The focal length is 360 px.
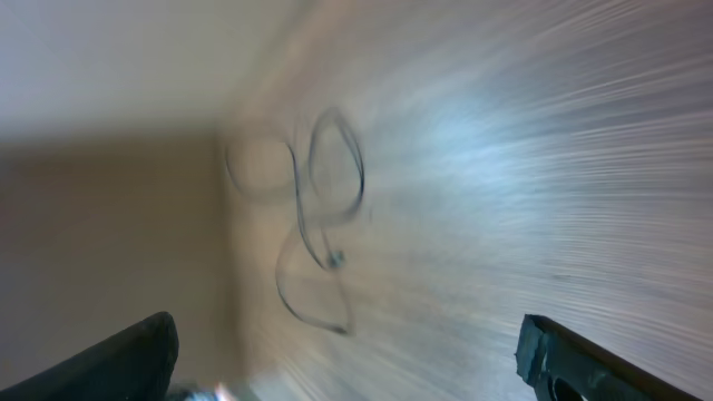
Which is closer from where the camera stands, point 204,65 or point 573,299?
point 573,299

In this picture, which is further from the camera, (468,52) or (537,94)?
(468,52)

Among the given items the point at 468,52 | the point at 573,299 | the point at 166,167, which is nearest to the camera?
the point at 573,299

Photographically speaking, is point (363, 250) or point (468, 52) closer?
point (468, 52)

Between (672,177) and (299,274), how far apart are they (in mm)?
552

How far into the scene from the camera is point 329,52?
0.47 meters

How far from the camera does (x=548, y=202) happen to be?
249mm

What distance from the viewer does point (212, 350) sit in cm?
105.5

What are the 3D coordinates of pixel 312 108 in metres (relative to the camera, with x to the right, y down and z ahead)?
(-0.059, -0.132, 0.527)

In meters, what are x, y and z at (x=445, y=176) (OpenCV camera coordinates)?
(0.083, -0.020, 0.326)

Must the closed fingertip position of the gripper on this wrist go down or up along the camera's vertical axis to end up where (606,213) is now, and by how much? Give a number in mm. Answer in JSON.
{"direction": "up", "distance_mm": 26}

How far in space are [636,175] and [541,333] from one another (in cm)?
17.2

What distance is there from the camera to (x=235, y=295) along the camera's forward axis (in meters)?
1.10

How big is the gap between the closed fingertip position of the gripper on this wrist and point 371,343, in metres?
0.41

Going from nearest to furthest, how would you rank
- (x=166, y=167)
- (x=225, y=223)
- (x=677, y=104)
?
(x=677, y=104) → (x=166, y=167) → (x=225, y=223)

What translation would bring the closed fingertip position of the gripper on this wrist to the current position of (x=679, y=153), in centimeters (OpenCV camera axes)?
(17.0, -5.9, 9.2)

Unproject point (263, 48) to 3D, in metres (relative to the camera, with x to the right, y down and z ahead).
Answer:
(-0.150, -0.253, 0.604)

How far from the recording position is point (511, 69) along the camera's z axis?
25.8cm

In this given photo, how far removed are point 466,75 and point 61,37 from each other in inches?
20.94

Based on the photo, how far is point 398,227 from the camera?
15.50 inches

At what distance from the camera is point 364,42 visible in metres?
0.40

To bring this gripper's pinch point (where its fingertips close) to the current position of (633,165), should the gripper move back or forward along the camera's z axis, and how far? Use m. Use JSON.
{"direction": "forward", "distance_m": 0.109}

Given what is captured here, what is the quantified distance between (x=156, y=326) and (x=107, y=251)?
1.04 metres

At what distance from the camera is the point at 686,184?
7.31 inches

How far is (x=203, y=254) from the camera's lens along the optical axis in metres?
1.06

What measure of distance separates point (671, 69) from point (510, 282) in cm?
16.9

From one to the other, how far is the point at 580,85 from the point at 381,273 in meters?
0.28
